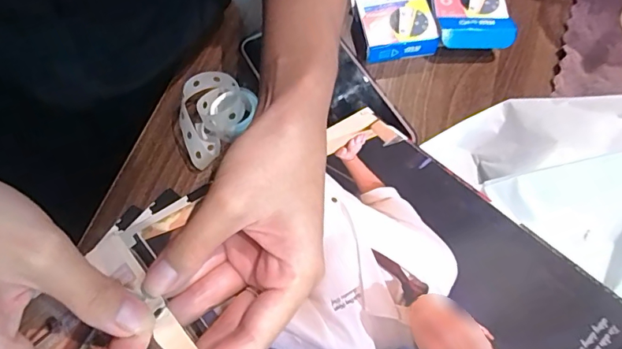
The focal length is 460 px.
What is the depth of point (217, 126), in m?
0.343
